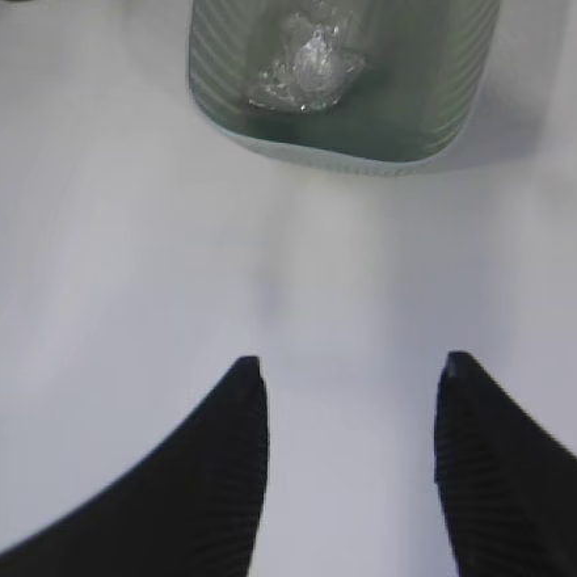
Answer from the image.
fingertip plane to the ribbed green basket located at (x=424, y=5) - 34.4 cm
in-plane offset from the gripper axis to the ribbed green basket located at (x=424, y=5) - 5.6 cm right, 3.6 cm up
